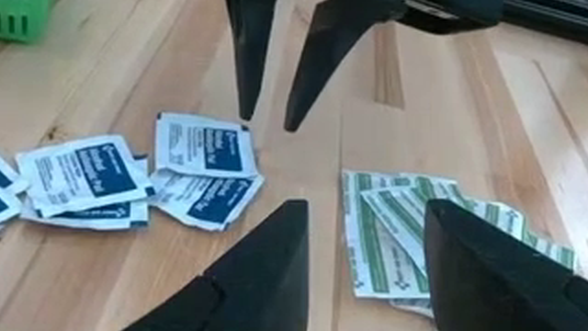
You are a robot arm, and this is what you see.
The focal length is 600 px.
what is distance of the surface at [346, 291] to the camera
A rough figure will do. 26 centimeters
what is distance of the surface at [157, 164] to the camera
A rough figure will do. 29 centimeters
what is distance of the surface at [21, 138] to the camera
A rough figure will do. 29 centimeters
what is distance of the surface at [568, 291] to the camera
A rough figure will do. 7 centimeters
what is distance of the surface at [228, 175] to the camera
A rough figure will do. 30 centimeters
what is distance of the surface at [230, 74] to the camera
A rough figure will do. 38 centimeters
